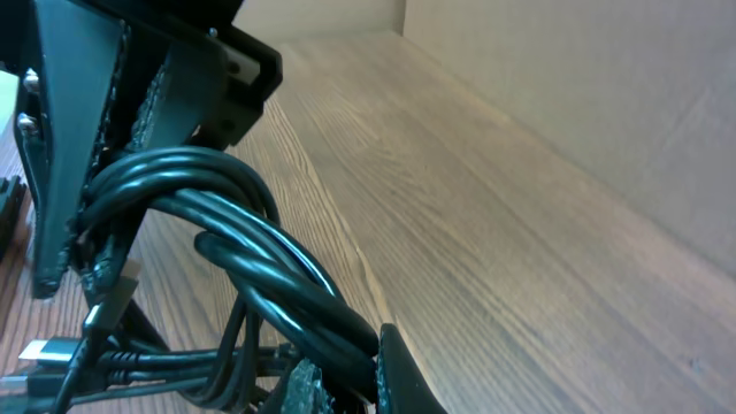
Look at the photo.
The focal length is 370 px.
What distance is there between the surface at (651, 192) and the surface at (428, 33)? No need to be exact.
0.57 m.
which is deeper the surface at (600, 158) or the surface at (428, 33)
The surface at (428, 33).
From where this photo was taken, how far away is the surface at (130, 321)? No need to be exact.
0.15 m.
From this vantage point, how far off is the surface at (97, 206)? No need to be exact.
0.10 m.
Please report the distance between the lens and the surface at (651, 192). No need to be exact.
0.48 m.
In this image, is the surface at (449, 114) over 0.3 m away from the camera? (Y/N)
Y.
